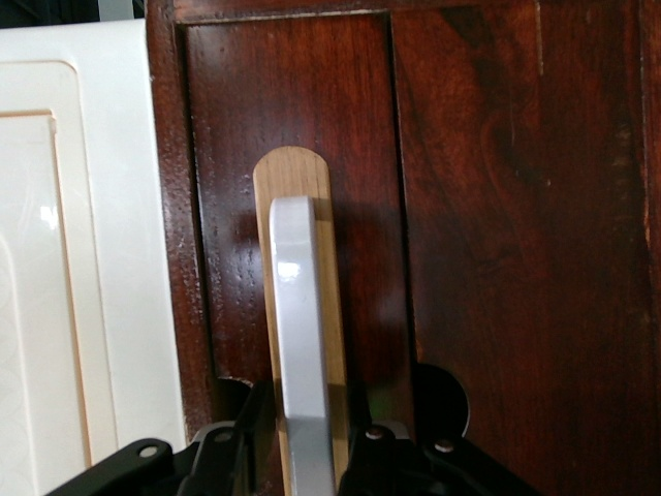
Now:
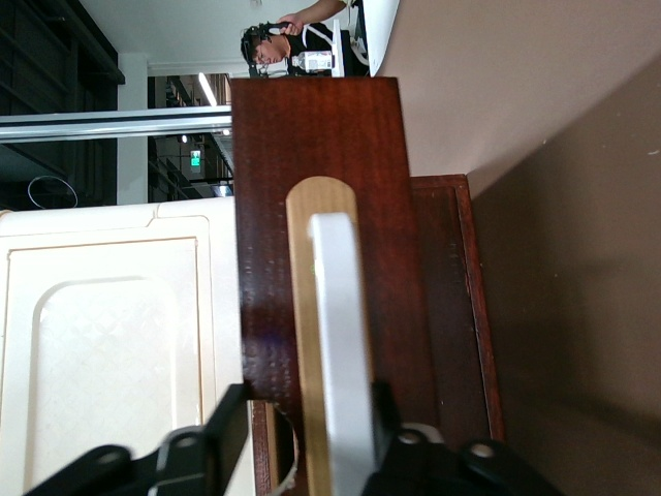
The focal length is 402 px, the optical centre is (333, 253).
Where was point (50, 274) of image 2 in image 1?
out of view
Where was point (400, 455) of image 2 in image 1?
on the gripper
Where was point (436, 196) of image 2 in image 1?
[604, 18]
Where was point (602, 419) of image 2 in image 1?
out of view
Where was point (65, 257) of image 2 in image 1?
out of view
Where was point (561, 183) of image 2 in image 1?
out of view
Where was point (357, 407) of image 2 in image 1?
moved
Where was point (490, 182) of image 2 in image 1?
out of view
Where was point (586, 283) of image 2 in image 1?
out of view
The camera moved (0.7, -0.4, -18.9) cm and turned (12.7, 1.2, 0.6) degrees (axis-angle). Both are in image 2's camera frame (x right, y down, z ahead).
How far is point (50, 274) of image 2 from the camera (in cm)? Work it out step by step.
Same point in image 1: out of view, so can't triangulate
Depth by eye: about 33.8 cm
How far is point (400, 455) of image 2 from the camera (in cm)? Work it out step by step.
Same point in image 1: it moves with the camera, so can't triangulate
Depth by eye: about 10.5 cm
